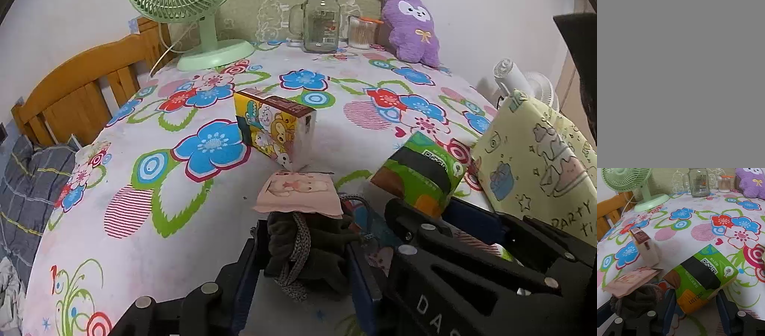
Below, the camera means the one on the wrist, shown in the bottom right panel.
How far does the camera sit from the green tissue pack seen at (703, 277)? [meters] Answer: 0.110 m
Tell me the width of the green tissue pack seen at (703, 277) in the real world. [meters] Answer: 0.065 m
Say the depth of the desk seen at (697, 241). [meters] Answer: 0.204 m
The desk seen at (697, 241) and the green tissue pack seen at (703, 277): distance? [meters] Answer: 0.109 m
